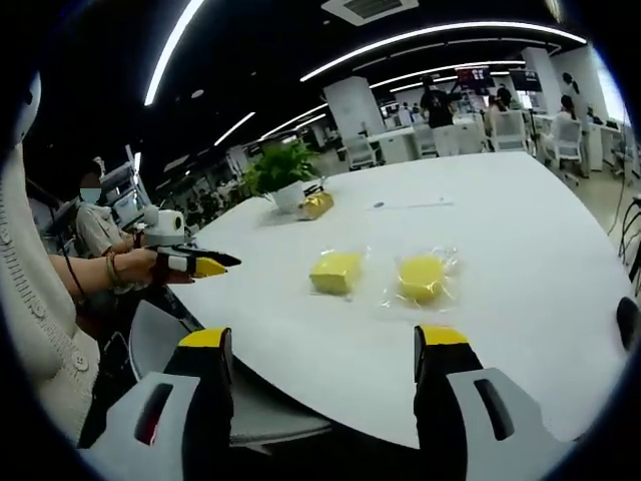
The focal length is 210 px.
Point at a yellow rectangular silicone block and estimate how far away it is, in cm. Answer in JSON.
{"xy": [335, 275], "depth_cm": 37.9}
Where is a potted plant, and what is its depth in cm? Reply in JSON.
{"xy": [283, 167], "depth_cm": 87.6}
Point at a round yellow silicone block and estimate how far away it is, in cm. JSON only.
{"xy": [422, 273], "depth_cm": 29.7}
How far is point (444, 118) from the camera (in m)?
2.11
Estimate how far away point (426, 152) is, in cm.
272.4
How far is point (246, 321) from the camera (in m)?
0.41
